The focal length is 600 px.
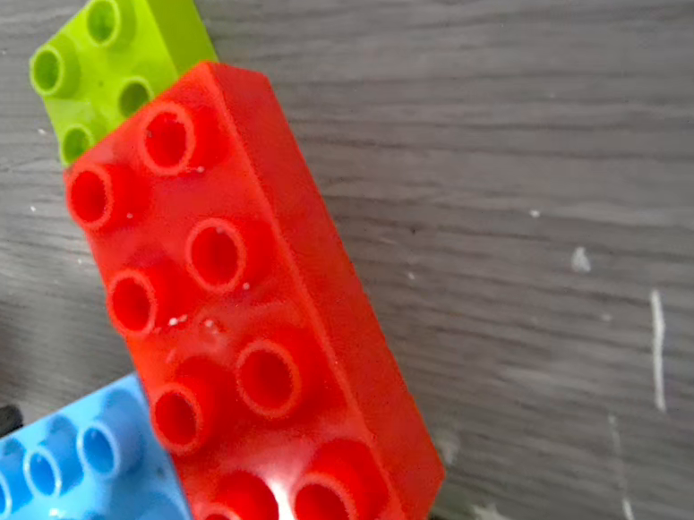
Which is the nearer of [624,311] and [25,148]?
[624,311]

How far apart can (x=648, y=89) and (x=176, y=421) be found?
8.3 cm

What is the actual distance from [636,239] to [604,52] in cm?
2.7

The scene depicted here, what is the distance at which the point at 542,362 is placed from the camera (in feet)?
0.352

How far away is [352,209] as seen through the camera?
0.116 metres

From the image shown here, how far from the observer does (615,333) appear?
0.102 m

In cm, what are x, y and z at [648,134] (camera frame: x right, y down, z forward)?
(4.4, -1.8, 9.5)

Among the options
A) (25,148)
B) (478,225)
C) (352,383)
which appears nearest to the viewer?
(352,383)

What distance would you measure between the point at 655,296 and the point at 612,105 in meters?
0.028

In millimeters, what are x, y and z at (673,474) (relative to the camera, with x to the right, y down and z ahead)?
(48, 30, 103)

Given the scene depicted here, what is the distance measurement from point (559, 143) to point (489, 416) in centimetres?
4.5

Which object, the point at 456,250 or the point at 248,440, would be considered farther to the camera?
the point at 456,250

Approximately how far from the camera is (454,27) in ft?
0.335

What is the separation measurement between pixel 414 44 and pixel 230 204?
0.044 meters

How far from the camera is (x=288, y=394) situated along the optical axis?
8.3 cm

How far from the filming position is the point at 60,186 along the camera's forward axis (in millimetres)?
146

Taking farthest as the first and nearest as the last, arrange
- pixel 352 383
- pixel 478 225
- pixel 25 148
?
pixel 25 148, pixel 478 225, pixel 352 383

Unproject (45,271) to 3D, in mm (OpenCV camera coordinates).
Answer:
(-82, 3, 153)

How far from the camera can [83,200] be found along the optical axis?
0.301 ft

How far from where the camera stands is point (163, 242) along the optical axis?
0.091 m

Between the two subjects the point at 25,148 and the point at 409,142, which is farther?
the point at 25,148

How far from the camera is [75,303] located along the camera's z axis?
151 mm
